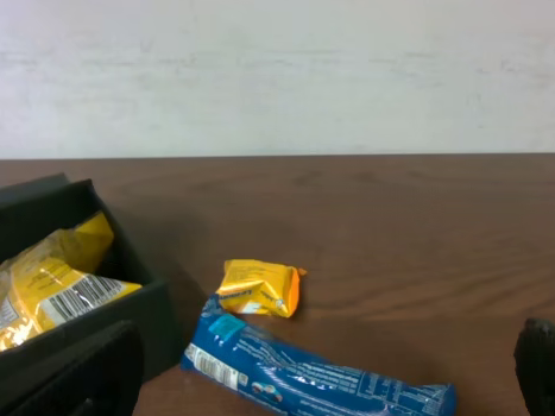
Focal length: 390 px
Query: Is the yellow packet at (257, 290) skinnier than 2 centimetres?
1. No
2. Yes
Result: 1
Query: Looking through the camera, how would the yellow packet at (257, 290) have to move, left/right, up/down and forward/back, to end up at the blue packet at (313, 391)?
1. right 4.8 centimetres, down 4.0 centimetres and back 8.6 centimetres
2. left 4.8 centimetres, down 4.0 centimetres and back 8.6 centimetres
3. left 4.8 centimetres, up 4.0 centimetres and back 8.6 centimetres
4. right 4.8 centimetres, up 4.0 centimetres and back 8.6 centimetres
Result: 1
